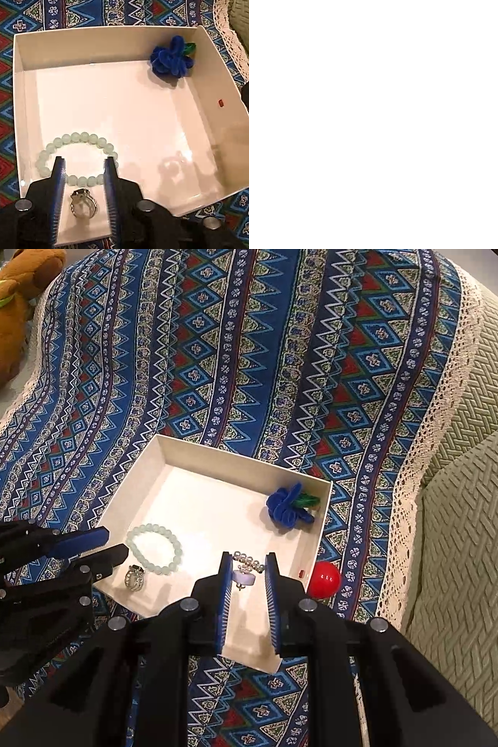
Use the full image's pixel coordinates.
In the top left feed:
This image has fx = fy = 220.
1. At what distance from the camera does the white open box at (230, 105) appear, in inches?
The white open box at (230, 105) sits about 8.0 inches away.
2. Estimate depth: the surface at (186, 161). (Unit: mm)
217 millimeters or so.
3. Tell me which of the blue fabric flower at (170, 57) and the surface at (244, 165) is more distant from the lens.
My answer is the blue fabric flower at (170, 57).
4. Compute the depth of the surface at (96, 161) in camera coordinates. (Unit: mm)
About 195 millimeters.
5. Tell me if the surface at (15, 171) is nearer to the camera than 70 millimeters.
no
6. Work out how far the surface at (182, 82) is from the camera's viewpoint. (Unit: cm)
I'd say 25.5 centimeters.
